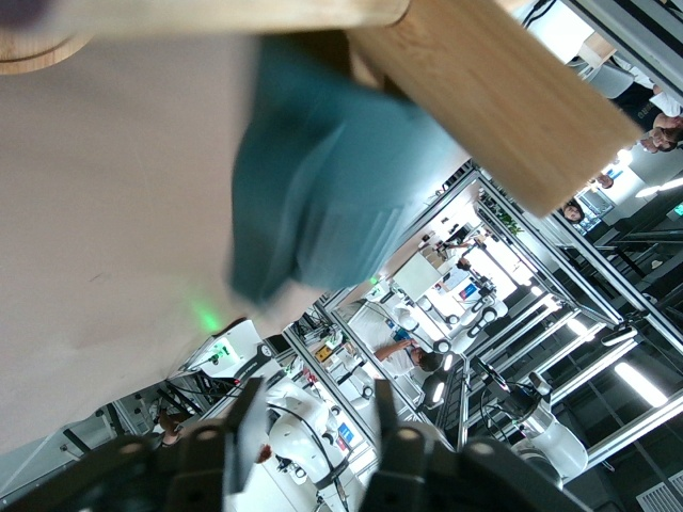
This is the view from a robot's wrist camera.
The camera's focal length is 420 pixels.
Range to pixel (90, 200) (cm)? Leave out the unit. 41.4
Find the distance between pixel (146, 142) and pixel (132, 143). In cm, please. Leave out the unit. 1.5
Now find how far pixel (412, 50) is from the rack at (503, 96). In cm, please. Leave out the unit. Write 'NOT_FOUND' for anything that's not in the picture. 2.0
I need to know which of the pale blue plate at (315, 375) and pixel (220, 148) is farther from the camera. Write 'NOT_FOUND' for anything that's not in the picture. NOT_FOUND
